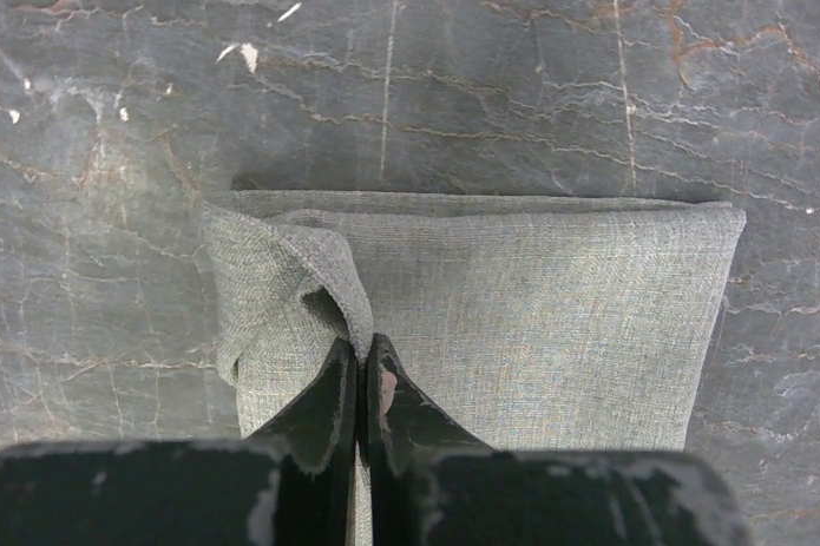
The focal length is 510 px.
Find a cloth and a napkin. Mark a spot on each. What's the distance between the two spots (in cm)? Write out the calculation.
Cloth: pixel (362, 352), depth ≈ 12.9 cm
Napkin: pixel (559, 307), depth ≈ 19.2 cm
Gap in the image plane ≈ 7.4 cm
Depth gap = 19.2 − 12.9 = 6.3 cm
Total distance = √(gap in the image plane² + depth gap²) = √(7.4² + 6.3²) = 9.7 cm
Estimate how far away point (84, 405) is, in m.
0.185
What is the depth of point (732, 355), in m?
0.214
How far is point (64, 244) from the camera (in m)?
0.165
